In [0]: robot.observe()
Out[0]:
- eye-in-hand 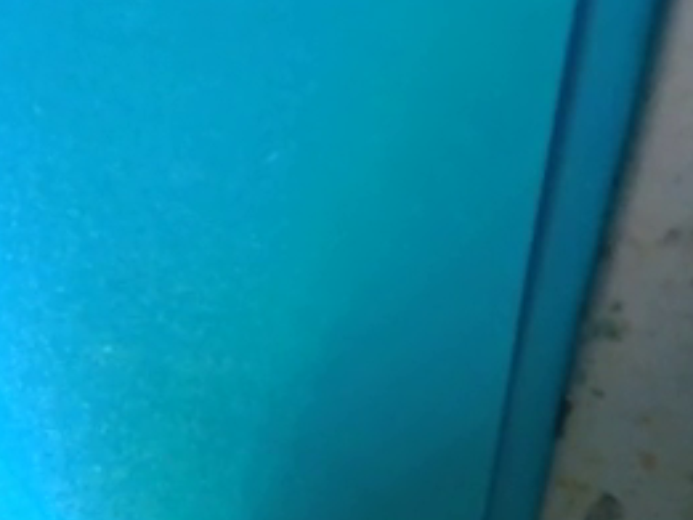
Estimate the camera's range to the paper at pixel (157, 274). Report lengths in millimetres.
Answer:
78 mm
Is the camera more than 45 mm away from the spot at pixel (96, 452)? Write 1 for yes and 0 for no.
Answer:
1
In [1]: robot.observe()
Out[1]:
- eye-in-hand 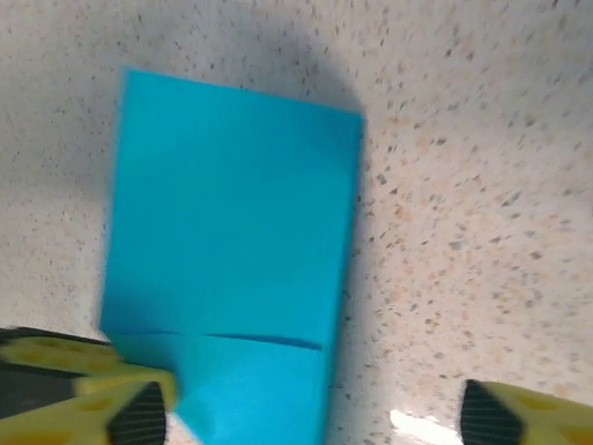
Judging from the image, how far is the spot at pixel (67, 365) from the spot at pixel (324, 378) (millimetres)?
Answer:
99 mm
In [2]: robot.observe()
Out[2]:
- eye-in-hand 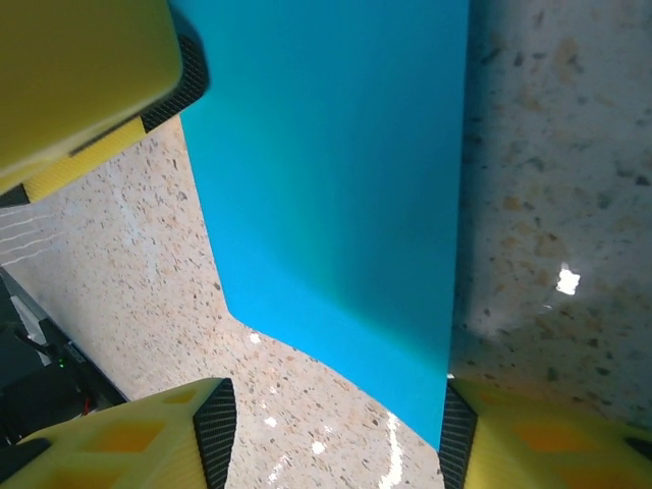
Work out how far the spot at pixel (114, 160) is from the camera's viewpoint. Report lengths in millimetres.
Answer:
173 mm
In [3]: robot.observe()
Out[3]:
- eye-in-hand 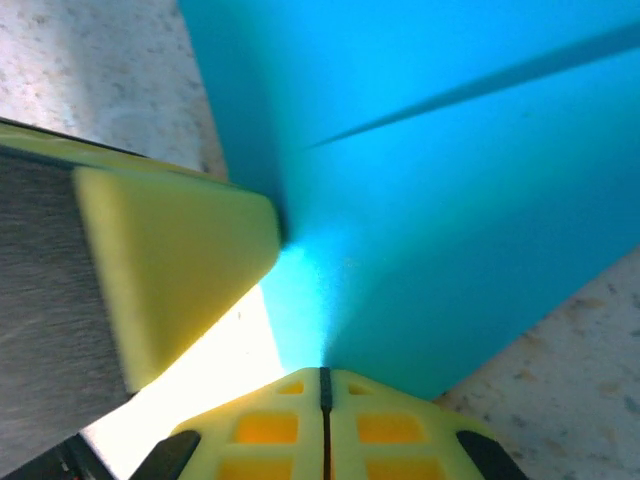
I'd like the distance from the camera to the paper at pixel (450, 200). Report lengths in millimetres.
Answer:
60 mm
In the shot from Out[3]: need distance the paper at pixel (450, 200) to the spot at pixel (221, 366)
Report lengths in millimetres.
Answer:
99 mm
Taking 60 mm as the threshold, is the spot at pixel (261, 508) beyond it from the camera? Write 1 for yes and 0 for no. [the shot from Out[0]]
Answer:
1
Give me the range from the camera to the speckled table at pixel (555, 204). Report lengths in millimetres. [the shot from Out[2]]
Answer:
66 mm
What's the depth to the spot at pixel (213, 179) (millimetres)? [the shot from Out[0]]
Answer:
73 mm
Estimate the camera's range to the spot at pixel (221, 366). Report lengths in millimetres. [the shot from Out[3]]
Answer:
129 mm
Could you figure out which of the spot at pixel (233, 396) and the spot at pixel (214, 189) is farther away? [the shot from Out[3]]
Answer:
the spot at pixel (233, 396)
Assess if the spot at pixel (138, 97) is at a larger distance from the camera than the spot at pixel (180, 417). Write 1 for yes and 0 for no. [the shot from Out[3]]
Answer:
0
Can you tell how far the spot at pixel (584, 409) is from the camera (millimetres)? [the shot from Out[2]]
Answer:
76 mm
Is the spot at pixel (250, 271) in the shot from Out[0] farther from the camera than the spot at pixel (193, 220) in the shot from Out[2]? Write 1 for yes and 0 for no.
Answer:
0
